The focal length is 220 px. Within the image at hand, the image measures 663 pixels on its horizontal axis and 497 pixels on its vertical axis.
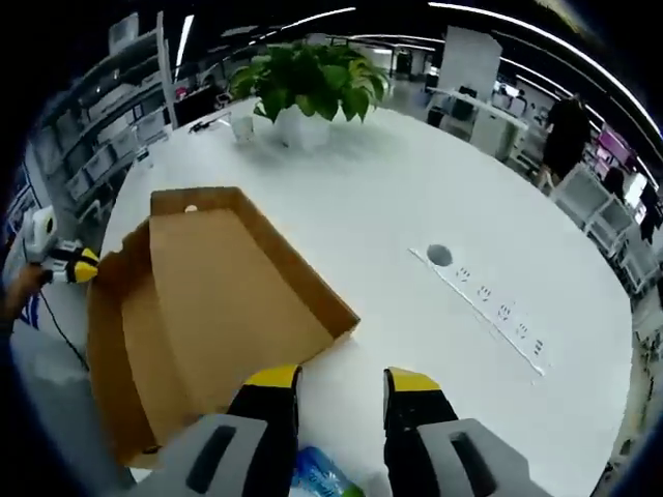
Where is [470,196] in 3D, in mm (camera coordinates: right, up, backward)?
(282, 153, -402)

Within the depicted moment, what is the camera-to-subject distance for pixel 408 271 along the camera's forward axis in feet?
0.930

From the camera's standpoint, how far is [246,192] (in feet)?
1.281

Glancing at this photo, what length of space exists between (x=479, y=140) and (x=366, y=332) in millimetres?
2966

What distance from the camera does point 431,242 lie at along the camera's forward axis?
0.315m

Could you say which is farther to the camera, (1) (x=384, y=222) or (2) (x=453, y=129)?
(2) (x=453, y=129)

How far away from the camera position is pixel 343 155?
0.475m

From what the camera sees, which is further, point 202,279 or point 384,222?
point 384,222

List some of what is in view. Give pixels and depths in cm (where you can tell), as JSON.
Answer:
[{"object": "box", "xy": [114, 342]}, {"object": "blue wipes pack", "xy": [322, 481]}, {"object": "potted plant", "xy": [306, 78]}, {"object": "round grommet", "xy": [438, 254], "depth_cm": 30.2}]

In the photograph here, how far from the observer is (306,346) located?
19.8 cm

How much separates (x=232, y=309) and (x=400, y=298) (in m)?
0.190

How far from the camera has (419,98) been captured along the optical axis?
3.177m

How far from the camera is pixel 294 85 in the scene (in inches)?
12.98

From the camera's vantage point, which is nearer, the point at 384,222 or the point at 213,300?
the point at 213,300

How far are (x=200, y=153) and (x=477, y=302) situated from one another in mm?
830

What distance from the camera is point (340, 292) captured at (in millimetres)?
265

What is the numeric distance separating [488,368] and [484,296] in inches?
4.03

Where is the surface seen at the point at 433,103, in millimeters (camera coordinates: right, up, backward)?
(1758, 3124, -3057)
